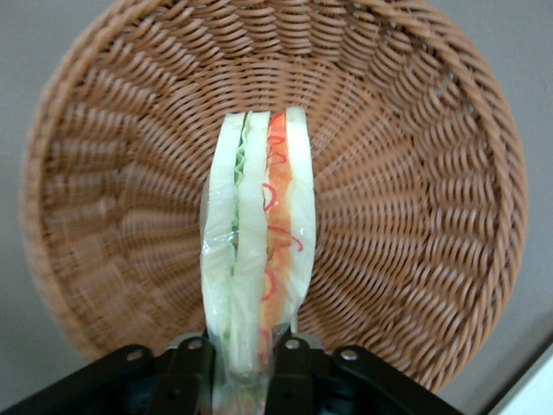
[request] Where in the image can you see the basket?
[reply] (415,173)
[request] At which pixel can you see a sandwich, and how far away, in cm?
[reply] (259,233), 14.7 cm
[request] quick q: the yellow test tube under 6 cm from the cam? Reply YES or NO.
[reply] Not in this picture.
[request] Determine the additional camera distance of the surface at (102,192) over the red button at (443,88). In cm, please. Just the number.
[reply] Can't see any red button.
